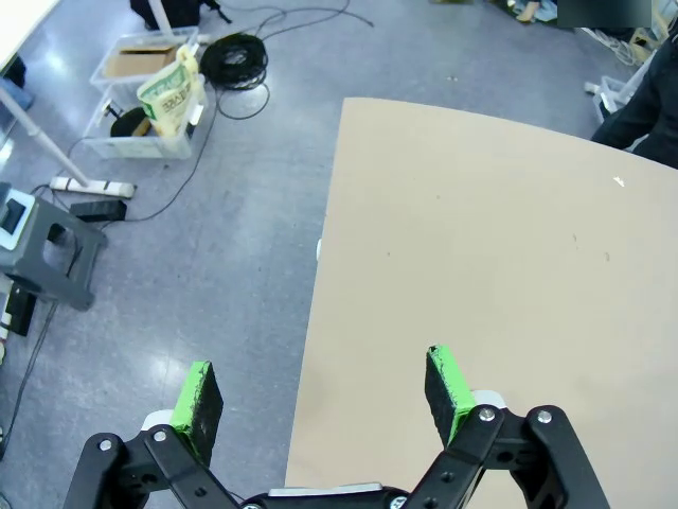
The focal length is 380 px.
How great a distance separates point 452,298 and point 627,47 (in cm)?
282.2

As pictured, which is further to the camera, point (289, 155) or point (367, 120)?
point (289, 155)

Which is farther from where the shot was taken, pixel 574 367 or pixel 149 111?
pixel 149 111

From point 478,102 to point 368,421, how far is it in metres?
1.66

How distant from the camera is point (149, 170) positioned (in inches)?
60.95

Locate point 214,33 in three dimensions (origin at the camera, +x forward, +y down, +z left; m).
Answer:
(1.823, -1.273, 0.696)

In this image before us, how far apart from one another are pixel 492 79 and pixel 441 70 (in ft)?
0.87

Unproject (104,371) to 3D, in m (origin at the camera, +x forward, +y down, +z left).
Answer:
(1.280, 0.441, 0.925)

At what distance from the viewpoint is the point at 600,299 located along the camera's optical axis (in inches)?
15.93

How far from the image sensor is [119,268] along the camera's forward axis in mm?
1409

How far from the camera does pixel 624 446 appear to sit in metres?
0.34

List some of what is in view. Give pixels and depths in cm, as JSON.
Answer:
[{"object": "stool", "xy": [58, 249], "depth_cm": 143.0}]

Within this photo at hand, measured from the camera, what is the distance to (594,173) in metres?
0.47

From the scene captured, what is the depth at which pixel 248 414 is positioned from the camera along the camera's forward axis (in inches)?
47.96

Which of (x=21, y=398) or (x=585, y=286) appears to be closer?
(x=585, y=286)

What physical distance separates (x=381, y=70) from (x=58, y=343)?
1.93m

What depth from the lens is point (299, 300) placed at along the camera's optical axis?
1.34m

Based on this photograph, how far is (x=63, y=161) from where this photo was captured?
4.134 ft
